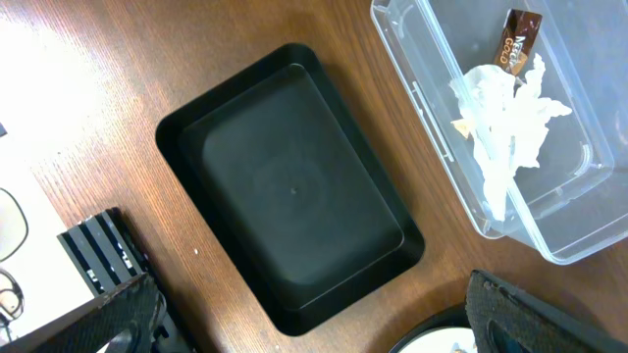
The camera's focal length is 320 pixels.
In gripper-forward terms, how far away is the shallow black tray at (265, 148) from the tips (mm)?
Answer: 269 millimetres
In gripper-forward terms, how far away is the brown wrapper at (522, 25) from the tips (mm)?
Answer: 323 millimetres
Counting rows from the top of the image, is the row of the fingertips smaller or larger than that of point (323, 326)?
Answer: smaller
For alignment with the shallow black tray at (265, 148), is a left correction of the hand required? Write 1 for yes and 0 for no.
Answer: 1
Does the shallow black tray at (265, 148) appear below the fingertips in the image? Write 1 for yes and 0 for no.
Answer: 0
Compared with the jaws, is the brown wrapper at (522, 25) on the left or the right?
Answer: right
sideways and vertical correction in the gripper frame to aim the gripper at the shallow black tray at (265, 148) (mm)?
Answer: left by 56 millimetres, then down by 58 millimetres
